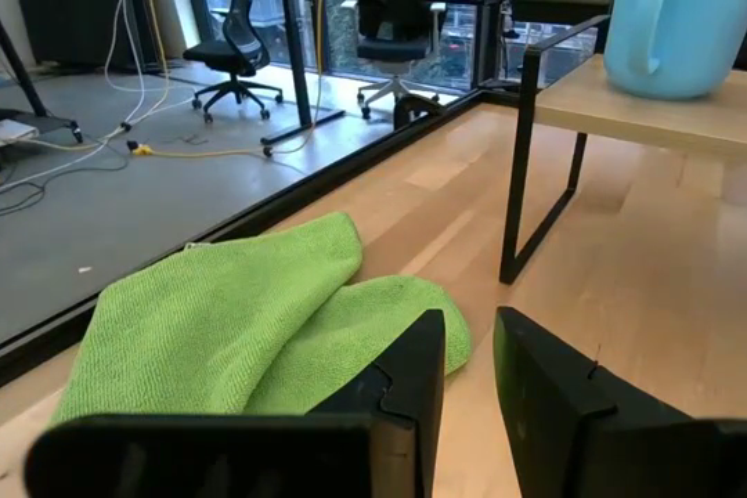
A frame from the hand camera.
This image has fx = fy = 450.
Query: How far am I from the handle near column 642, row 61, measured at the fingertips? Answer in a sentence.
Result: The Euclidean distance from the gripper fingertips to the handle near column 642, row 61 is 24.2cm.
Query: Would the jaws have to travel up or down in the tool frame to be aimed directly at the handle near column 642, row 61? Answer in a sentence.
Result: For pointing at the handle near column 642, row 61, the required vertical shift in the tool frame is up.
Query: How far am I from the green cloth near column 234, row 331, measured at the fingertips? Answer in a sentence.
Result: The Euclidean distance from the gripper fingertips to the green cloth near column 234, row 331 is 23.1cm.
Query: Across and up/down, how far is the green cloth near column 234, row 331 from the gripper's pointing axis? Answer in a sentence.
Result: The sideways and vertical offset from the gripper's axis to the green cloth near column 234, row 331 is 13.9cm left and 9.2cm down.
